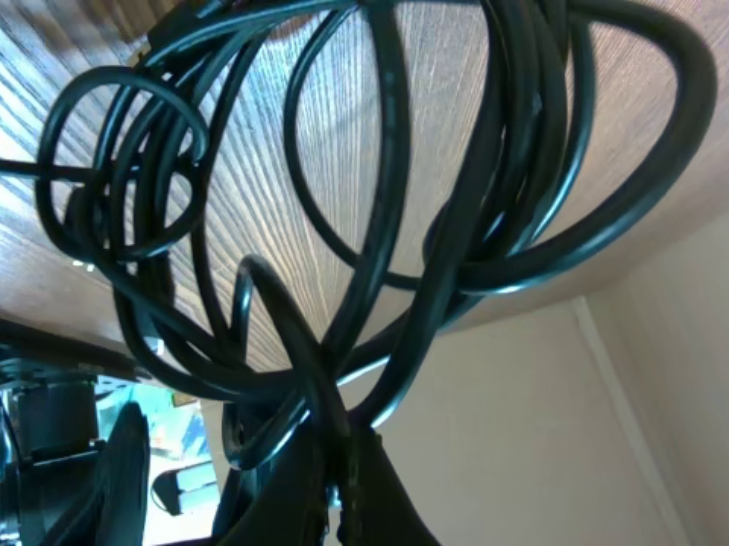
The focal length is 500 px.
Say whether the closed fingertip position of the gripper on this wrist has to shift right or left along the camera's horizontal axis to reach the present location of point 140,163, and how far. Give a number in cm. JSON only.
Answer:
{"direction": "left", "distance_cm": 6.4}

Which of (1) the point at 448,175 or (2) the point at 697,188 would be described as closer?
(1) the point at 448,175

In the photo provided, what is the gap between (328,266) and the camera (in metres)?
0.42

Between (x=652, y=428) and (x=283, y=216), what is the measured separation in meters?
0.88

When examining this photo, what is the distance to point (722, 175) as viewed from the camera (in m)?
0.49

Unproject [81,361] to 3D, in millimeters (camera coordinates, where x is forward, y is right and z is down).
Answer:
(415, -248, 78)

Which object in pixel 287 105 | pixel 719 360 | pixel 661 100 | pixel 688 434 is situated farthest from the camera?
pixel 688 434

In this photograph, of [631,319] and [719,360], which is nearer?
[719,360]

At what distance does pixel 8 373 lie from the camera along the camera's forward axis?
0.36 meters

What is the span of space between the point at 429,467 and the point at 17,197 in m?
0.81

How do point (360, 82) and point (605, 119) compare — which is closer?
point (360, 82)

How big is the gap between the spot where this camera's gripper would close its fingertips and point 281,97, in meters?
0.16

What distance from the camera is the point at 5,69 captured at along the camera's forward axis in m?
0.15

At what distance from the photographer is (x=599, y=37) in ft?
0.76

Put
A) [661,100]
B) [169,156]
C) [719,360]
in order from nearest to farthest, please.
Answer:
1. [169,156]
2. [661,100]
3. [719,360]

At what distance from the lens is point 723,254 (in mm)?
667

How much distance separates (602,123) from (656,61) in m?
0.05

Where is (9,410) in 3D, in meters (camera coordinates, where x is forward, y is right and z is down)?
(0.392, -0.296, 0.115)

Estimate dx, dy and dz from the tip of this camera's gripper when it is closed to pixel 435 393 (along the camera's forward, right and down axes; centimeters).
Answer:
(83.0, 13.6, 19.1)

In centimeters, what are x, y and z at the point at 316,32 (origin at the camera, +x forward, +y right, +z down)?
(17.1, -1.7, -8.4)

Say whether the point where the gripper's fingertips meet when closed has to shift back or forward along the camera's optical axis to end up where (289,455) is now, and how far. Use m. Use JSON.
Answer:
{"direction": "back", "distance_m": 0.019}

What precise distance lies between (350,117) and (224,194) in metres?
0.08

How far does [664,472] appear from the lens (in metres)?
0.90

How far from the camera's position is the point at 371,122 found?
0.793 ft

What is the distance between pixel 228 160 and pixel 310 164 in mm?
46

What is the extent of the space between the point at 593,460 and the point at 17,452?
34.76 inches

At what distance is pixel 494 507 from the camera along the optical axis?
0.86m
